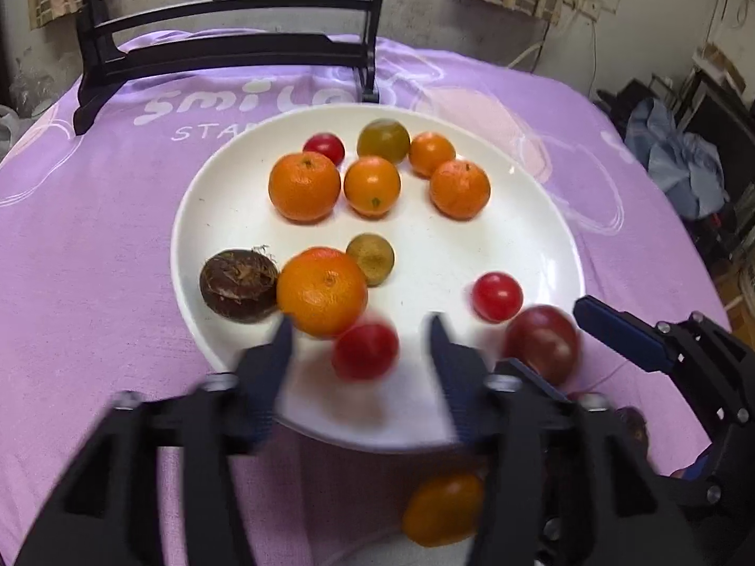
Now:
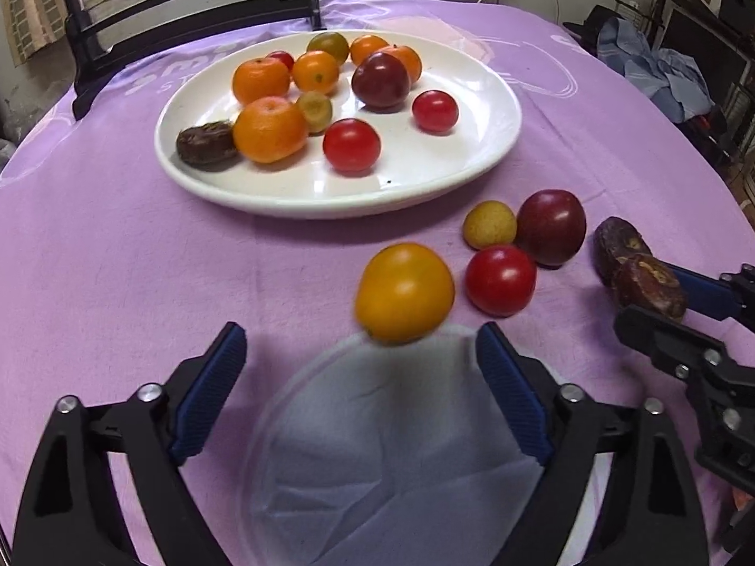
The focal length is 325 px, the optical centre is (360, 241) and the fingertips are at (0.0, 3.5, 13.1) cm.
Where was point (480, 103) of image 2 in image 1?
[540, 258]
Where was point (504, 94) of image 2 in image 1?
[567, 250]
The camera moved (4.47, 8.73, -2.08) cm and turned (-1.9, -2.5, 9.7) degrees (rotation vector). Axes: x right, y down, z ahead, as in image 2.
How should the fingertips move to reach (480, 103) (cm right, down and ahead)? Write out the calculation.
In image 1: (540, 258)
Lens distortion: too large to triangulate
Depth by eye ≈ 22.0 cm
Right of the camera ≈ 9.2 cm
Down from the camera ≈ -10.6 cm
Offset = (right, down, depth) - fingertips = (9.2, -10.6, 22.0) - (0.0, 3.5, 13.1) = (9.2, -14.1, 8.9) cm
Between the fingers? no
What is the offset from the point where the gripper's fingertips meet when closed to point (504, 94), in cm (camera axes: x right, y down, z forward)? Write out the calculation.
In image 1: (567, 250)
Lens distortion: too large to triangulate
Depth by eye ≈ 20.1 cm
Right of the camera ≈ 10.5 cm
Down from the camera ≈ -10.7 cm
Offset = (right, down, depth) - fingertips = (10.5, -10.7, 20.1) - (0.0, 3.5, 13.1) = (10.5, -14.2, 7.0) cm
Between the fingers? no
